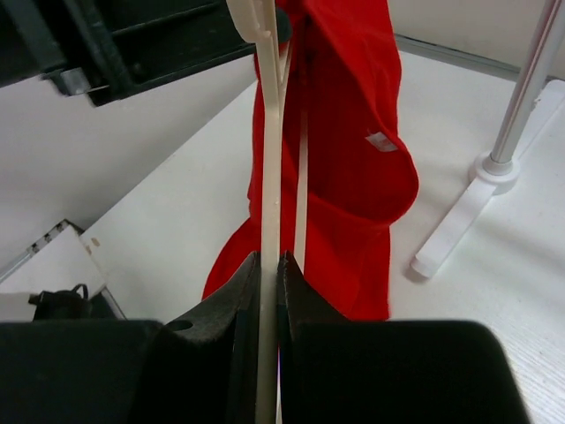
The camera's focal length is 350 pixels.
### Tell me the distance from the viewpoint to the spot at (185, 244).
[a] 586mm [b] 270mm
a

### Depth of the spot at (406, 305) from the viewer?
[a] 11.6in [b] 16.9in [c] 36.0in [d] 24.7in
b

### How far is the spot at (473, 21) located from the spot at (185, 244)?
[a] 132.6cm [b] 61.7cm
b

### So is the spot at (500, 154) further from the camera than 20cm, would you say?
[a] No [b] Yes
b

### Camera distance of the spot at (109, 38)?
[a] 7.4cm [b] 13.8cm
b

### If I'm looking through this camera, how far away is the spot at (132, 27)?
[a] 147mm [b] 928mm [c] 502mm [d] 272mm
a

